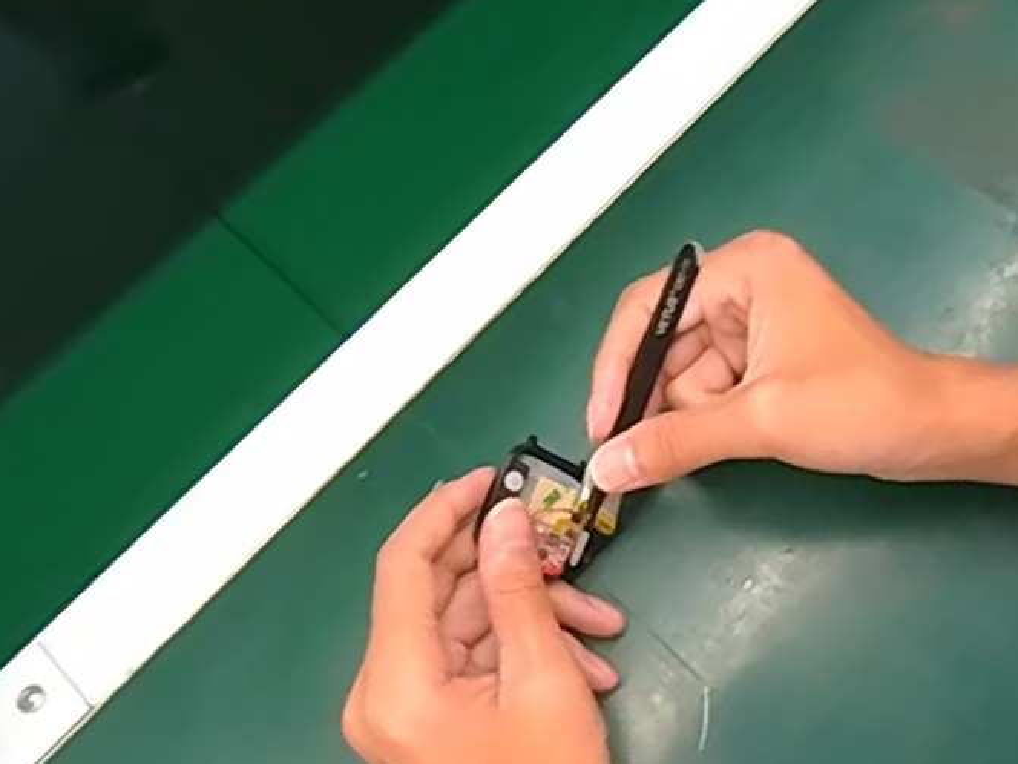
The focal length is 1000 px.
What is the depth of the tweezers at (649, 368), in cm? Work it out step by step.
Edges: (694, 242), (586, 521)
Real size across the view ≈ 10.4 cm
Size in pixels = sqrt((694 - 586)^2 + (521 - 242)^2) = 299 px
Distance from the camera = focal length * real size / size in pixels = 1000 * 10.4 / 299 = 34.8 cm
